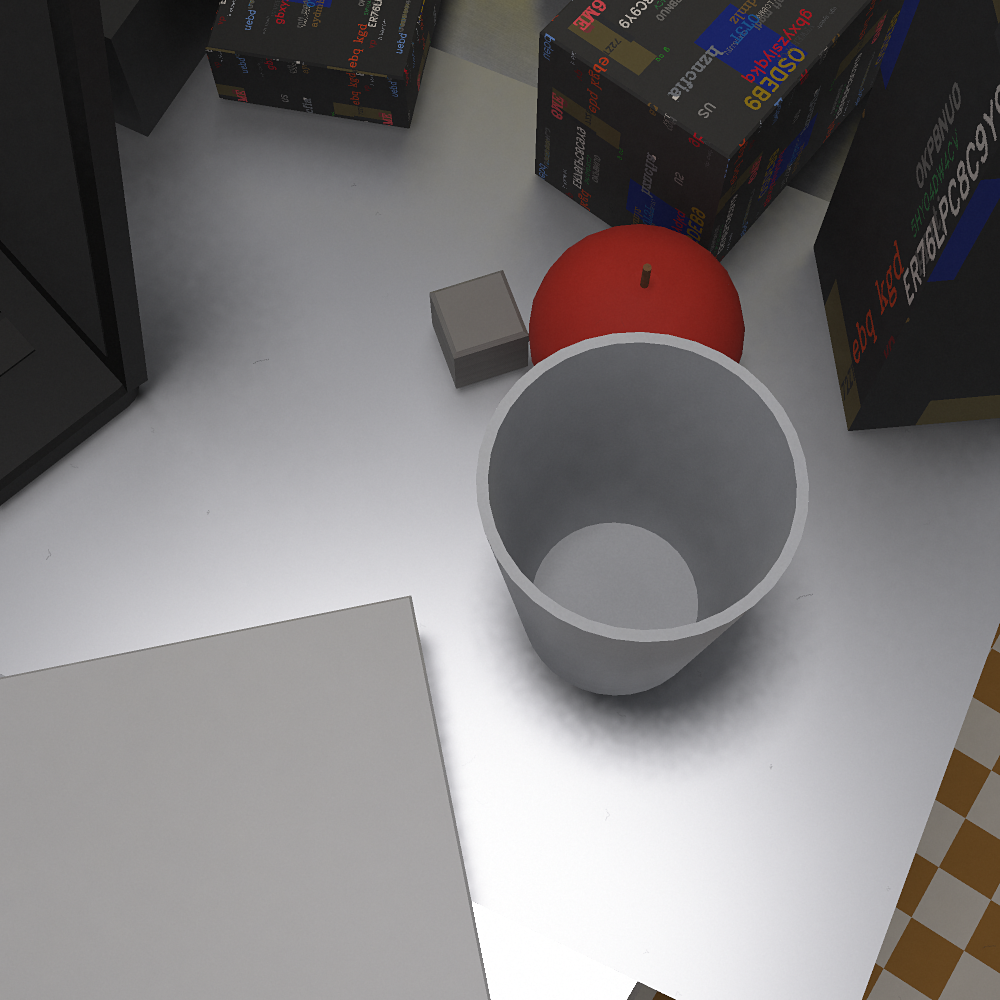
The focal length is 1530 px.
| estimated 3D distance, the cup at pixel column 638, row 504 to pixel column 349, row 997 (cm) | 16.9 |
| depth of pixel column 977, row 567 (cm) | 48.4 |
| far object pixel column 390, row 59 vs pixel column 644, row 311 | pixel column 390, row 59 |
| closer one (the cup at pixel column 638, row 504, pixel column 349, row 997) | pixel column 349, row 997 |
| pixel column 746, row 212 z distance from camera (cm) | 50.8 |
| the cube at pixel column 479, row 329 z distance from camera (cm) | 48.6 |
| depth reading for pixel column 404, row 261 (cm) | 52.3 |
